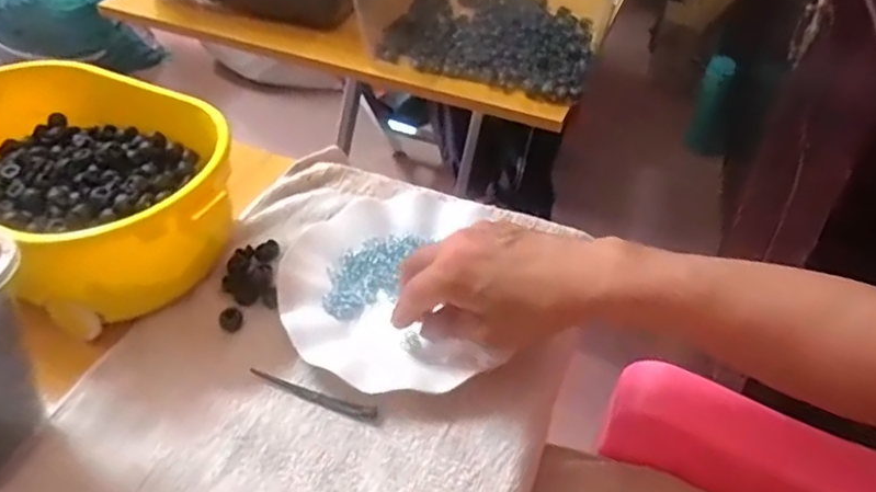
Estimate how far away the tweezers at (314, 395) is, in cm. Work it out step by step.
Opposite edges: (251, 372), (378, 413)
Actual size across the line of sight ≈ 8.7 cm
Size in pixels = √((378 - 251)² + (413 - 372)²) = 133 px
Focal length ≈ 690 px
Depth = focal length × actual size / size in pixels = 690 × 8.7 / 133 = 45.1 cm
